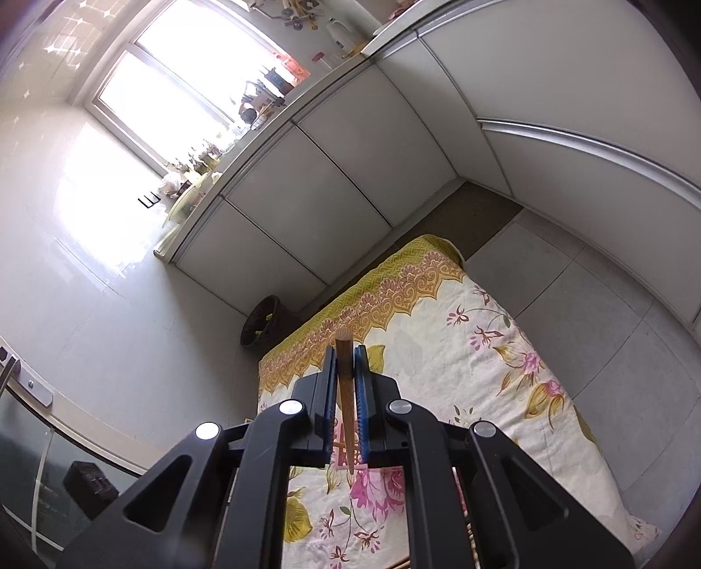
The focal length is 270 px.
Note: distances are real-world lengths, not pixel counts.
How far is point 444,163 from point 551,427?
111.9 cm

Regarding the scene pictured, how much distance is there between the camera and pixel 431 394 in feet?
1.297

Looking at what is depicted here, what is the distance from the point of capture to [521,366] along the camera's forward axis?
31.5 cm

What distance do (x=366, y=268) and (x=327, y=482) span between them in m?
0.972

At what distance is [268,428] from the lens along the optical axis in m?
0.063

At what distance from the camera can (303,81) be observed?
3.813 ft

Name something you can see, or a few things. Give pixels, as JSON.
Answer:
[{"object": "chopstick", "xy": [344, 394]}, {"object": "basket", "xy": [346, 455]}]

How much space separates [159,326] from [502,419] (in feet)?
3.343

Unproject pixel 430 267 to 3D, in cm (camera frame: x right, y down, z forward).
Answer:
(18.1, -4.7, 55.7)

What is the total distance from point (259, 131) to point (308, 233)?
0.686 m

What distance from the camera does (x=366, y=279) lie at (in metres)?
0.679

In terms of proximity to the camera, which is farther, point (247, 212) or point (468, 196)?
point (468, 196)

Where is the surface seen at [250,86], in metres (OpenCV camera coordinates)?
(-0.545, -1.165, 1.147)

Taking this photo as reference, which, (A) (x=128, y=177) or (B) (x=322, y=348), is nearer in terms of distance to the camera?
(B) (x=322, y=348)

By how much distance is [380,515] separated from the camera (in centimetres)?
30.6

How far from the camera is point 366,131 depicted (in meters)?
0.926

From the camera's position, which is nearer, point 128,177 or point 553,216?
point 553,216

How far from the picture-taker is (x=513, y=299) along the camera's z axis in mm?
696
